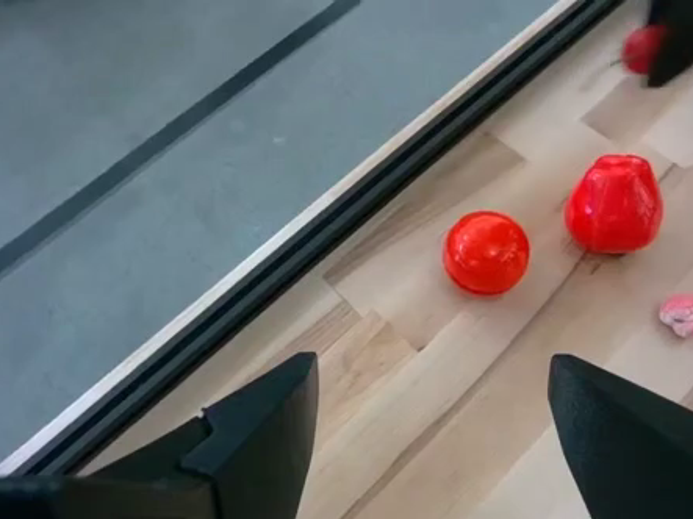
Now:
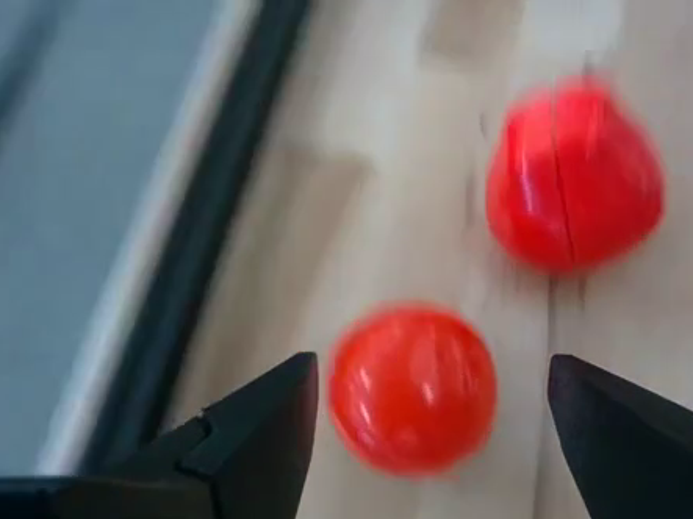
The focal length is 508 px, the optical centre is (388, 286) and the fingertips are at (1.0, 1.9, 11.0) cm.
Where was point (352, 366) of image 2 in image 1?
[465, 227]
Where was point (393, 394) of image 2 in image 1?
[475, 246]
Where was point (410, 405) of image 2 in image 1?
[482, 252]
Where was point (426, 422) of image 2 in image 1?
[484, 264]
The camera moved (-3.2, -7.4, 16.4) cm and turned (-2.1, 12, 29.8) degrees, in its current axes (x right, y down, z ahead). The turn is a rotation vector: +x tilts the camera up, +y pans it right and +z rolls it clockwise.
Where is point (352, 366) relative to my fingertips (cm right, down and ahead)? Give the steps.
Match in image 1: (465, 227)
Lens distortion: small
Without the rotation = (465, 227) rotated by (2.1, -12, -29.8) degrees = (318, 206)
Parallax in y = 206 - 366 = -160 px
Pixels from centre = 206 - 286 = -80 px
Depth = (focal length · move down - pixels from centre · move ahead) / parallax = (508 · (-7.4) - (-80) · 16.4) / (-160) = (-3759.2 - (-1312)) / (-160) = -2447.2 / (-160) = 15.3 cm
Right of the camera = (x - centre x) · depth / focal length = (352 - 388) · 15.3 / 508 = -1.1 cm
Down from the camera = (y - centre y) · depth / focal length = (366 - 286) · 15.3 / 508 = 2.4 cm
From the fingertips = (right, down, depth) - fingertips = (-1.1, 2.4, 15.3) - (1.0, 1.9, 11.0) = (-2.1, 0.5, 4.3) cm
Between the fingers? no
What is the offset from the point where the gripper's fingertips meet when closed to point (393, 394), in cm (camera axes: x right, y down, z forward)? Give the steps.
Match in image 1: (475, 246)
Lens distortion: small
Without the rotation = (475, 246) rotated by (2.1, -12, -29.8) degrees = (337, 218)
Parallax in y = 218 - 394 = -176 px
Pixels from centre = 218 - 286 = -68 px
Depth = (focal length · move down - pixels from centre · move ahead) / parallax = (508 · (-7.4) - (-68) · 16.4) / (-176) = (-3759.2 - (-1115.2)) / (-176) = -2644 / (-176) = 15.0 cm
Right of the camera = (x - centre x) · depth / focal length = (393 - 388) · 15.0 / 508 = 0.1 cm
Down from the camera = (y - centre y) · depth / focal length = (394 - 286) · 15.0 / 508 = 3.2 cm
From the fingertips = (right, down, depth) - fingertips = (0.1, 3.2, 15.0) - (1.0, 1.9, 11.0) = (-0.9, 1.3, 4.0) cm
Between the fingers? no
